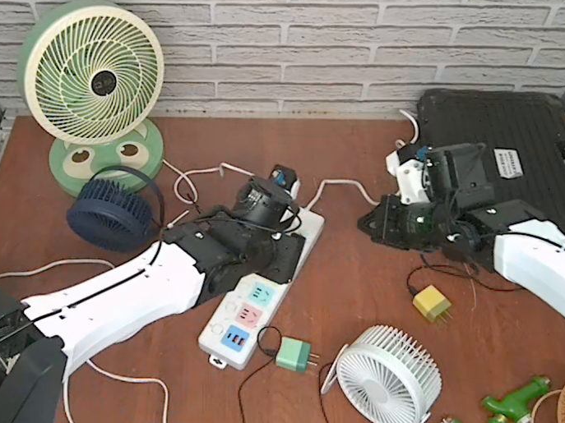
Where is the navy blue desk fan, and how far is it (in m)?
(108, 213), 0.929 m
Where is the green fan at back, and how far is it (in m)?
(92, 70), 0.930 m
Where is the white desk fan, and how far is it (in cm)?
(387, 379), 76.7 cm
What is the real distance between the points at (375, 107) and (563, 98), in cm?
37.3
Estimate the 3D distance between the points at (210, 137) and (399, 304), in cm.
49.1
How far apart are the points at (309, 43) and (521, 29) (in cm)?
39.4
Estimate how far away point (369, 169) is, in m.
1.153
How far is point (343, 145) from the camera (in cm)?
118.5
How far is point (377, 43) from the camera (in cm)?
113.0
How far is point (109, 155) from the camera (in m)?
1.123
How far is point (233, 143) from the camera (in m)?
1.193
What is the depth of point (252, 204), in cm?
67.0
